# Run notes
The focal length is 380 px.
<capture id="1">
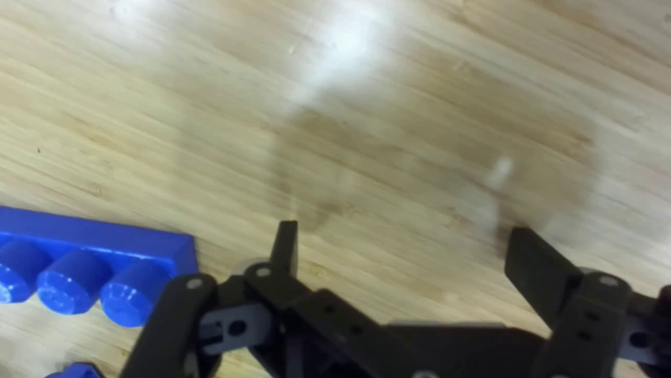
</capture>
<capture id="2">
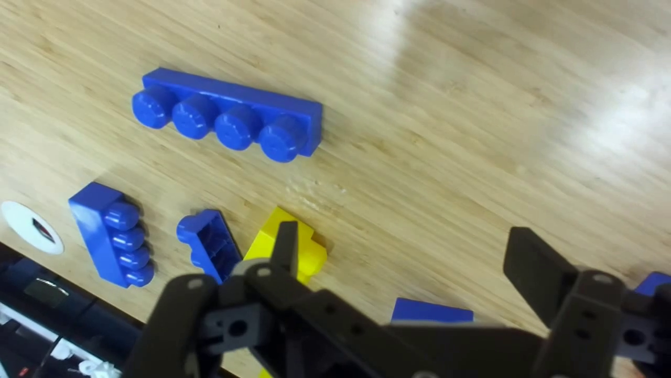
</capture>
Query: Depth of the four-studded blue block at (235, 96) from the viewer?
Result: Approximately 25.4 centimeters.
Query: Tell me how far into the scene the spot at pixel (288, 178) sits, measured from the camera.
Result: Approximately 30.5 centimeters.
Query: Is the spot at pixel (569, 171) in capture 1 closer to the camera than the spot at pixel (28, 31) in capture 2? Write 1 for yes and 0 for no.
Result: 1
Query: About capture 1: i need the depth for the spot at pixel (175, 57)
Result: Approximately 14.8 centimeters.
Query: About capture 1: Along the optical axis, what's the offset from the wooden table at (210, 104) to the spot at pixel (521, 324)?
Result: Approximately 3.1 centimeters.
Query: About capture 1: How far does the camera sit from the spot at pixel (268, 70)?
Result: Approximately 14.4 centimeters.
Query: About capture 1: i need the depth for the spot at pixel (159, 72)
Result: Approximately 15.2 centimeters.
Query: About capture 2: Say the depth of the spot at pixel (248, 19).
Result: Approximately 23.7 centimeters.
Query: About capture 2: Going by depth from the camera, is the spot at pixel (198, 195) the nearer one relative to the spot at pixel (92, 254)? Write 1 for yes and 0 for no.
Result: 1
